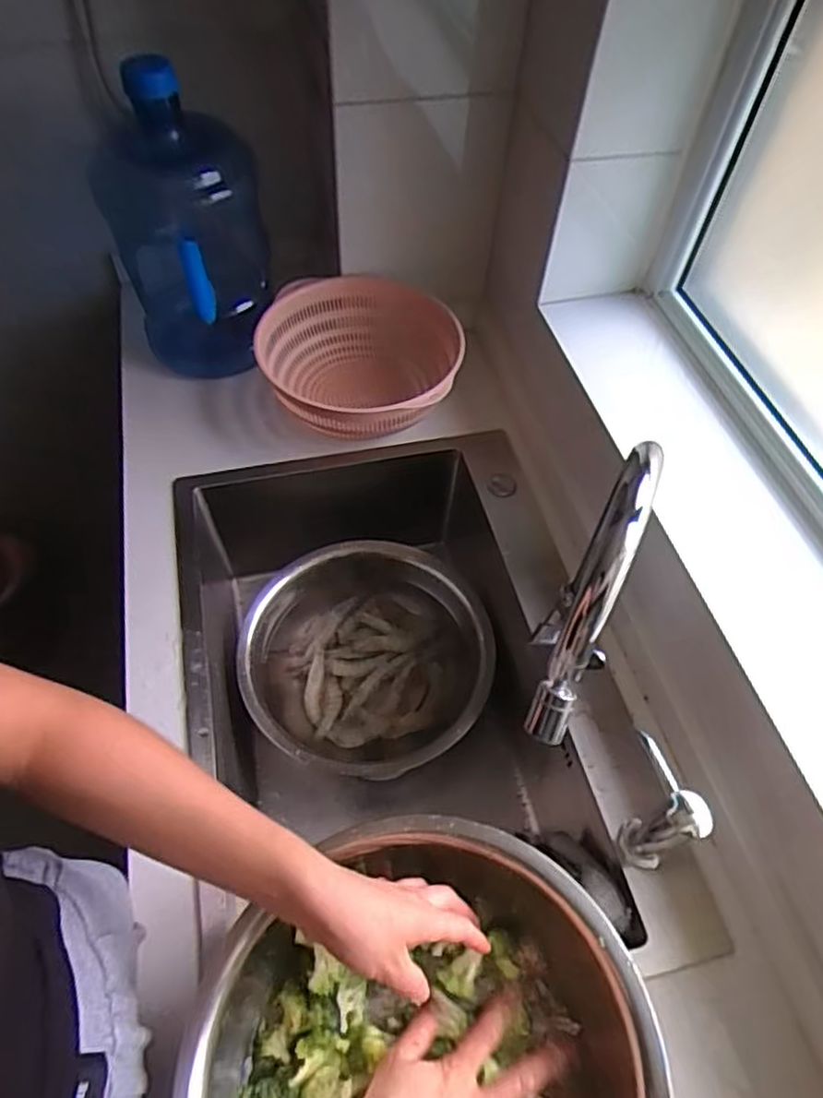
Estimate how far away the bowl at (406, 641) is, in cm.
89.4
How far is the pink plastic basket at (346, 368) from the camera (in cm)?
93.6
